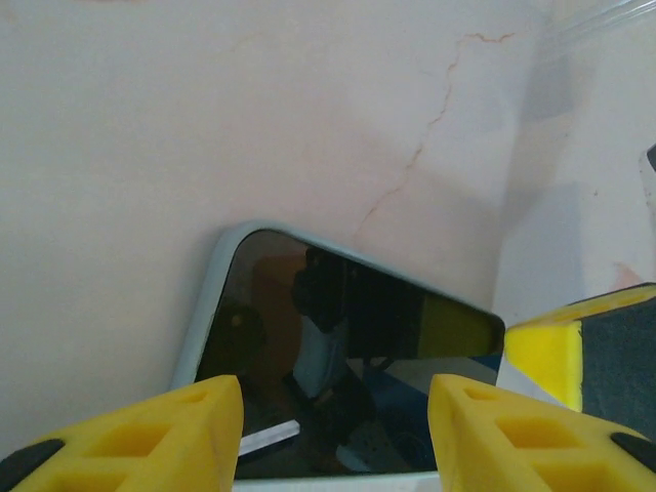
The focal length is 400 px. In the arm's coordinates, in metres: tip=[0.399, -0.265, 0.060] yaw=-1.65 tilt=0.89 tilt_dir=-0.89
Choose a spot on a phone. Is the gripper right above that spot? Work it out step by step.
Phone: at (333, 340)
Where the gripper would land: (268, 376)
Offset right in the picture ~ 0.026 m
Offset up in the picture ~ 0.008 m
Picture right, in the arm's axes = (cos(yaw), sin(yaw)) = (cos(-1.65), sin(-1.65)) = (-0.079, -0.997)
Picture up, in the arm's axes = (-sin(yaw), cos(yaw)) = (0.997, -0.079)
Move = offset right * picture right + offset up * picture up = 0.026 * (-0.079, -0.997) + 0.008 * (0.997, -0.079) = (0.006, -0.027) m
Goal = tip + move = (0.399, -0.265) + (0.006, -0.027) = (0.405, -0.292) m
Length of the move = sqrt(0.006**2 + (-0.027)**2) = 0.028 m
Lined up (within 0.02 m)? 0.028 >= 0.02, so no
